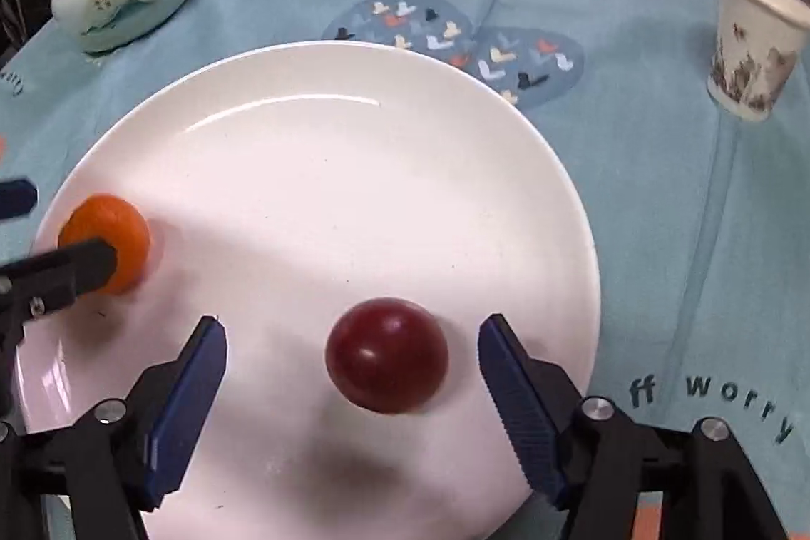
Query: Keeping the orange at (123,222) visible while masking the dark red plum at (386,365), from which side of the image should a card slide in: right or left?
Result: right
Query: Measuring each object's horizontal distance from the right edge of the image, which is farther, the orange at (123,222) or the dark red plum at (386,365)?
Result: the orange
